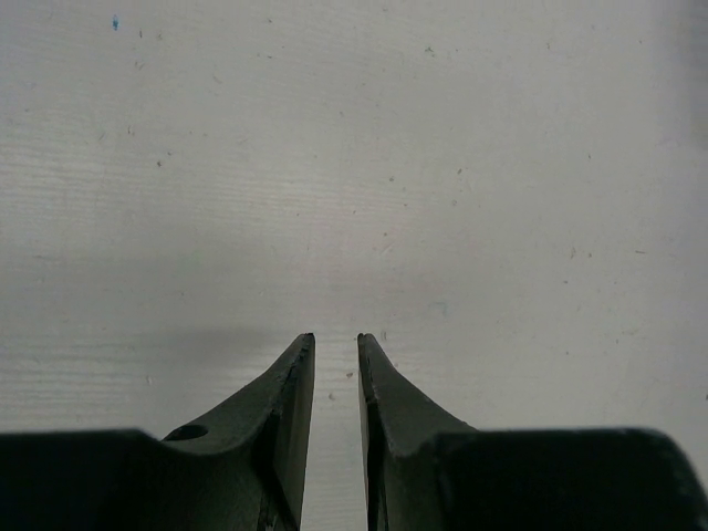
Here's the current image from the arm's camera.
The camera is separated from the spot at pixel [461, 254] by 10in.
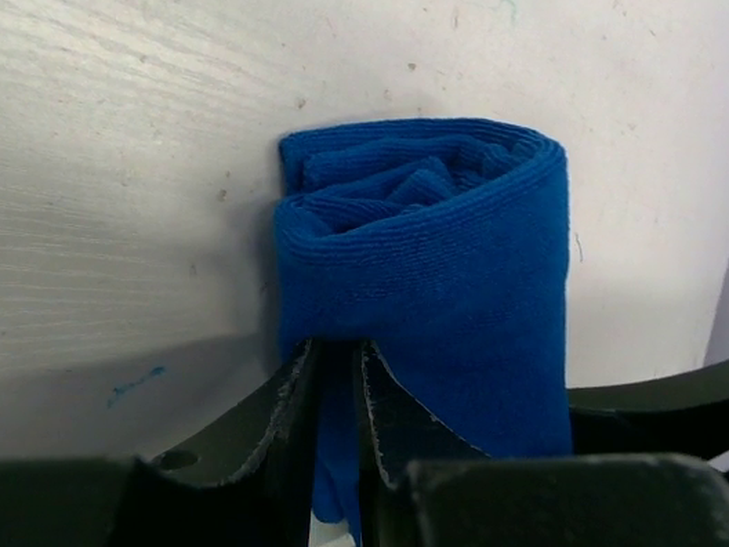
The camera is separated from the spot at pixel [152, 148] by 5in.
